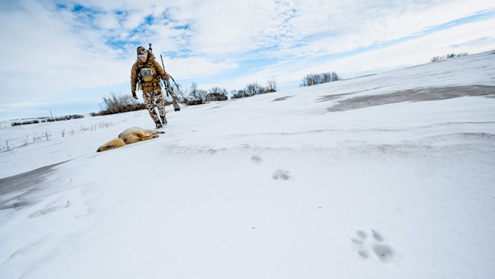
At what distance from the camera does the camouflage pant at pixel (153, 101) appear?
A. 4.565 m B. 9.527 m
A. 4.565 m
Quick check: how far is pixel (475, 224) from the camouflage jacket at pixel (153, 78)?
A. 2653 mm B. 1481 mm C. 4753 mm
C. 4753 mm
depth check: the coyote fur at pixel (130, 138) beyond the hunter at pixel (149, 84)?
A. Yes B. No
B. No
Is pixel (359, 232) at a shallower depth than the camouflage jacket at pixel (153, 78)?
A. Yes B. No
A. Yes
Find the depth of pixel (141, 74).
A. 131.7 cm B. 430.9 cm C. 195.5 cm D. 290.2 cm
B. 430.9 cm
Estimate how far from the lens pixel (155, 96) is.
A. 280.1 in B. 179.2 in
B. 179.2 in
